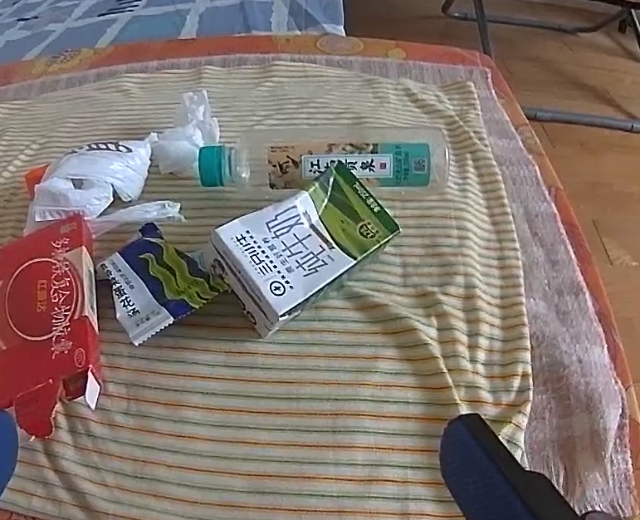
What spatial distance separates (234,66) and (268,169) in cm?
25.5

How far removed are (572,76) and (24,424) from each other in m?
1.495

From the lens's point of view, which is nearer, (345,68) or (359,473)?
(359,473)

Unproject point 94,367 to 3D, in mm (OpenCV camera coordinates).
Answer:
(-119, 58, 249)

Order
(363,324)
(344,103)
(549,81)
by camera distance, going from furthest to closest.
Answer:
(549,81) > (344,103) > (363,324)

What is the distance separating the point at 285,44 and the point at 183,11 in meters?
0.309

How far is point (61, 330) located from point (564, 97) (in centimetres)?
129.5

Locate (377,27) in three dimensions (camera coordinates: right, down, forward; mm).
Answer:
(200, -710, 1464)

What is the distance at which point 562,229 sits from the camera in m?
0.390

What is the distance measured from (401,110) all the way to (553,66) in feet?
3.619

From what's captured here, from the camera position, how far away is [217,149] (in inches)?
14.59

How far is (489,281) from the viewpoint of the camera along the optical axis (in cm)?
34.8

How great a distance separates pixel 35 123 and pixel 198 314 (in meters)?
0.347

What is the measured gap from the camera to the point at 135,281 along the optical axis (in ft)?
1.008

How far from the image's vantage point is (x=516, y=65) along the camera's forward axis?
4.266 feet

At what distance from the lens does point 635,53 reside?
4.682 ft

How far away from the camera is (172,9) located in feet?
2.739

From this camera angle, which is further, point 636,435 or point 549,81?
point 549,81

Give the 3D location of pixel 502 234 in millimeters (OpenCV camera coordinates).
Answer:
(143, -19, 380)

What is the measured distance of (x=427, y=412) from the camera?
0.280 meters

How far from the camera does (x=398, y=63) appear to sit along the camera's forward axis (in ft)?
1.828

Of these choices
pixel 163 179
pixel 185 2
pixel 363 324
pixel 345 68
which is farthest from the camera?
pixel 185 2

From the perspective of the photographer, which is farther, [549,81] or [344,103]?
[549,81]
